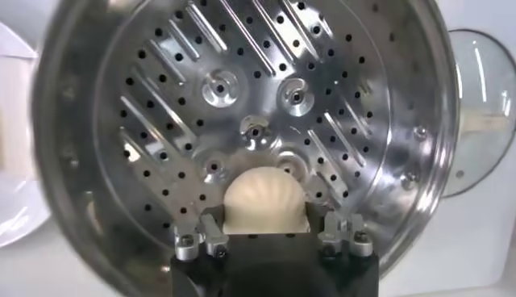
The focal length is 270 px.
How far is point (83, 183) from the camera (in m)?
0.201
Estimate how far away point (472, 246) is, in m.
0.537
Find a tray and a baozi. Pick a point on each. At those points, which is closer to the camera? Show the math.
Tray: pixel (243, 97), depth ≈ 24.5 cm
Baozi: pixel (265, 202), depth ≈ 21.8 cm
Compare the depths: 21.8 < 24.5
Closer: baozi
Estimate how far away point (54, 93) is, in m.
0.164
